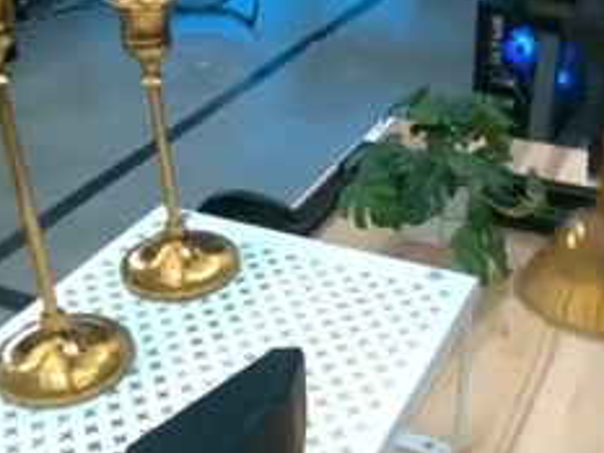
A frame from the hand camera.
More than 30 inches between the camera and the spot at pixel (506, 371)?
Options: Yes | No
No
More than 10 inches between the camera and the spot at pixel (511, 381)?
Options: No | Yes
Yes
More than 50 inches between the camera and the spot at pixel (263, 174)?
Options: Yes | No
Yes
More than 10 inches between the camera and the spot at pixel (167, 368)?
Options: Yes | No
Yes
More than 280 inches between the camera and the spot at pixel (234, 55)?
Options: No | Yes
No
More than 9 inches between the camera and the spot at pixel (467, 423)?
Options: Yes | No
Yes
